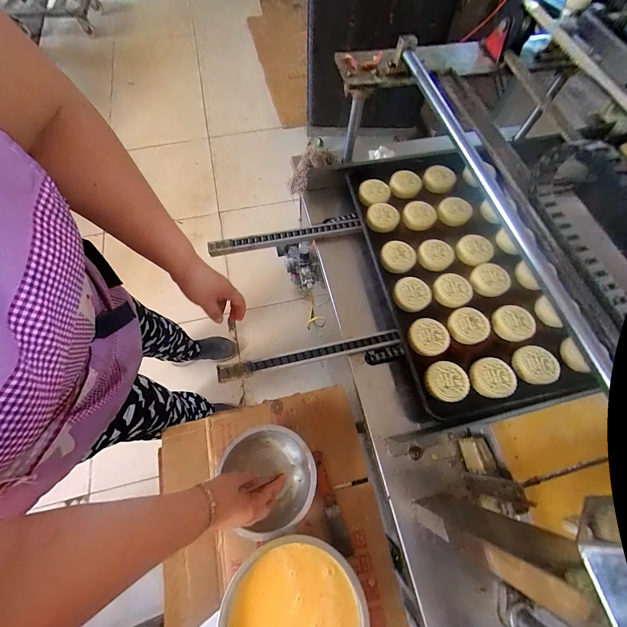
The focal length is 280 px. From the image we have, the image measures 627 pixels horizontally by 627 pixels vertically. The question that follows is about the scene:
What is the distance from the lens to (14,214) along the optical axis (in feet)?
0.63

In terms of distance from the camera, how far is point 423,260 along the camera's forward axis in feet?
2.01

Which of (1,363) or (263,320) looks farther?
(263,320)

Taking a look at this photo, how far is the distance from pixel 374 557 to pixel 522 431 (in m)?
0.36

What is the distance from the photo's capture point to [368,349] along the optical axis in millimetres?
550

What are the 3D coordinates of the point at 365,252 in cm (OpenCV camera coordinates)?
(12.5, -14.5, 67.1)

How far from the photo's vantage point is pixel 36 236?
0.21 m

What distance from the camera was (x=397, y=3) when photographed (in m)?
1.06

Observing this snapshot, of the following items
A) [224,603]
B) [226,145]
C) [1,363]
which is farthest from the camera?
[226,145]

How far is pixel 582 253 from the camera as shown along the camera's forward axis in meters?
0.39

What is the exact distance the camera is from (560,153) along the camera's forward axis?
0.38 metres

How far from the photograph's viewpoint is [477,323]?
1.785ft

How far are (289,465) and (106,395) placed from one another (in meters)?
0.37

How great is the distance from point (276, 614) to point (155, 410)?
0.46 meters

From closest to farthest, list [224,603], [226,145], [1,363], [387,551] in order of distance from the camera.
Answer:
[1,363]
[224,603]
[387,551]
[226,145]

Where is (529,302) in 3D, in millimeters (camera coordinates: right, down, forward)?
(456, -24, 591)

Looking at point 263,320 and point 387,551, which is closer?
point 387,551

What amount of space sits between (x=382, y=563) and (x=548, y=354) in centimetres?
50.0

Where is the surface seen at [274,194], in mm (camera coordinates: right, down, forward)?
(-215, -649, 1526)

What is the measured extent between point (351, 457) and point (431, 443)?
0.577 feet

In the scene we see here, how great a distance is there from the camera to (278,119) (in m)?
1.90

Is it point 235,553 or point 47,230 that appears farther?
point 235,553

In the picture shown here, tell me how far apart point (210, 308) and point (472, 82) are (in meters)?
0.74
